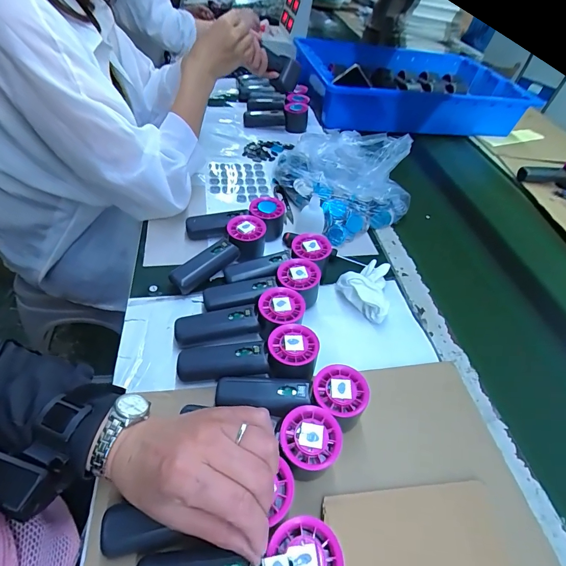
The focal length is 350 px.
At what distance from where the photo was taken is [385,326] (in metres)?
0.48

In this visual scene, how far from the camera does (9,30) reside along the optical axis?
409 mm

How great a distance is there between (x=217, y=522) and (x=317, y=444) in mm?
107

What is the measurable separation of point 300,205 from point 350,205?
9.1 centimetres

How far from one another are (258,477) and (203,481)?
3.7cm

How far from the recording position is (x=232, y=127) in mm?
865

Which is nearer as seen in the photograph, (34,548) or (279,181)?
(34,548)

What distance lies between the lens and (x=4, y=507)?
24.5cm

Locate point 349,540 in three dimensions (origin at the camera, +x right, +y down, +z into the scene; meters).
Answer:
(0.059, 0.229, 0.309)

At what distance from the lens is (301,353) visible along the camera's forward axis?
382 mm

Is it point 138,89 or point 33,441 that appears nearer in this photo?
point 33,441

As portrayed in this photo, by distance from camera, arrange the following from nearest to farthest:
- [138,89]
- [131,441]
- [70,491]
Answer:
[131,441] → [70,491] → [138,89]

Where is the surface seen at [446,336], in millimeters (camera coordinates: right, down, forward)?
(231, 76, 491)

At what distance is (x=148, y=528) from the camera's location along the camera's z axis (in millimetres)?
280

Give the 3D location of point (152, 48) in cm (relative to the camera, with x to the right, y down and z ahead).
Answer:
(-36.8, -66.0, 97.7)

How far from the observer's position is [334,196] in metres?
0.62

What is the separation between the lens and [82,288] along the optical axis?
71.1 centimetres

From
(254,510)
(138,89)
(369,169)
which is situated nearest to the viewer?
(254,510)

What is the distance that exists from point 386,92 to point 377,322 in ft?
2.14

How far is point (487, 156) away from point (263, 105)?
2.008ft

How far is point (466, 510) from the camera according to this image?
336mm

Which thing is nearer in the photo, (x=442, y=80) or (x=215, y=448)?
(x=215, y=448)

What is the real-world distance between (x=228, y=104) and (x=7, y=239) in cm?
63.6
